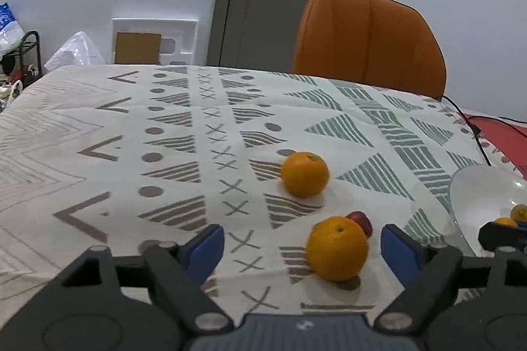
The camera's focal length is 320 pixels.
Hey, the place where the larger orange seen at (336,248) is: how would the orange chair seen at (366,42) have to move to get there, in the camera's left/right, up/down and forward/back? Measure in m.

Left: 0.143m, down: 0.350m and back: 0.591m.

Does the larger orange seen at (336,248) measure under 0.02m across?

No.

